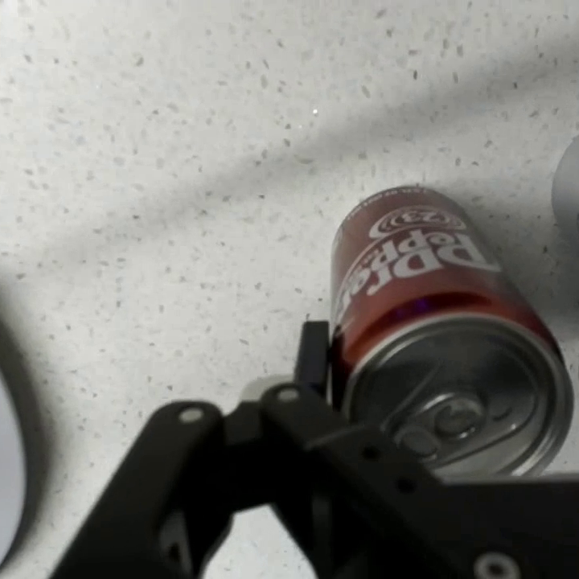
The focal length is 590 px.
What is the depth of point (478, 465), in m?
0.14
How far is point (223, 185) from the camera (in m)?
0.22
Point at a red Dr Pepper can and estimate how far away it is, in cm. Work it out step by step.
Position in the image: (450, 371)
Edge pixels: (335, 330), (548, 331)
Span in the image = √((548 − 335)² + (331 − 330)²) = 213 px
True span ≈ 5.1 cm
Distance from the camera = focal length × true span ÷ span in the image = 590 × 5.1 ÷ 213 = 14.1 cm
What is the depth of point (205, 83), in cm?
20.2
